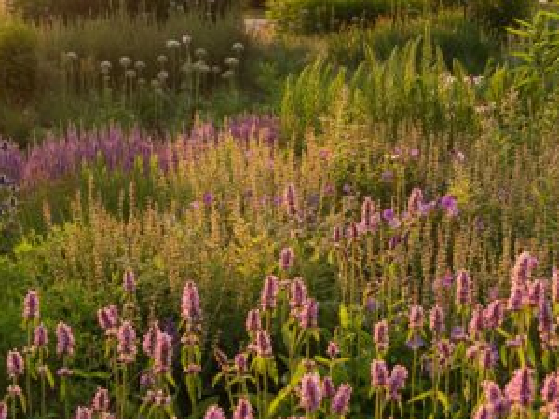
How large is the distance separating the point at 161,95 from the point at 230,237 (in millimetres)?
7593

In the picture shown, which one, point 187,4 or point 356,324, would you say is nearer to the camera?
point 356,324

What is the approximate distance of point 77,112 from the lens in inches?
528

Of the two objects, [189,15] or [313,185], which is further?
[189,15]

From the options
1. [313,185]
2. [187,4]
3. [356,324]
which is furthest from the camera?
[187,4]

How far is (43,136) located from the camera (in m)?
12.0

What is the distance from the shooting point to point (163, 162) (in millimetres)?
9002

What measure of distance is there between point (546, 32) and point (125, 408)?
555cm

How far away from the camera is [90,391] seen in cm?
515

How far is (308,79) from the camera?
9.88 metres

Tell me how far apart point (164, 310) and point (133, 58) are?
34.2ft

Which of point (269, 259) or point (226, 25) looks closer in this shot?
point (269, 259)

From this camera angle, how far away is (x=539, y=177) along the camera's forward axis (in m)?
6.77

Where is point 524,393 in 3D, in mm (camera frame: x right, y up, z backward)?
(575, -434, -2912)

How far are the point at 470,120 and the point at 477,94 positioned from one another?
1.25 metres

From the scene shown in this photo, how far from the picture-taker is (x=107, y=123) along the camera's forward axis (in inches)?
501

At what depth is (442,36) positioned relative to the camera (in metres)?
17.9

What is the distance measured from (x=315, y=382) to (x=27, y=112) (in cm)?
1064

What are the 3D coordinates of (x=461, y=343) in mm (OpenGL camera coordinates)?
(612, -453, -4196)

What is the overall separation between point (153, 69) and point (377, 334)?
1241 centimetres

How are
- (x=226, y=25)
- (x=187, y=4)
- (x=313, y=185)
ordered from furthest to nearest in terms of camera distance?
(x=187, y=4)
(x=226, y=25)
(x=313, y=185)

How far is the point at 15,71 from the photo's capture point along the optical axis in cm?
1431

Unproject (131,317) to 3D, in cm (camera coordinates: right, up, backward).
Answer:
(-62, -46, -536)
